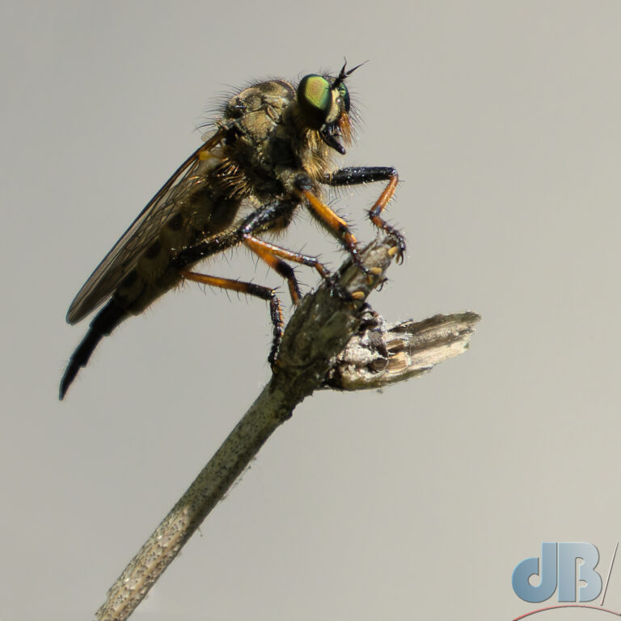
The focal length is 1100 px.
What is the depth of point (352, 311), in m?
0.038
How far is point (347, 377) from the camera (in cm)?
4.0
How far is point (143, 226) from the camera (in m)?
0.049
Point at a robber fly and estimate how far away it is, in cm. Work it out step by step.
Location: (237, 204)
Edges: (60, 388), (358, 65)
Apparent span = sqrt((358 - 60)^2 + (388 - 65)^2) = 439 px
Physical span ≈ 1.9 cm
Depth = focal length * physical span / apparent span = 1100 * 1.9 / 439 = 4.8 cm
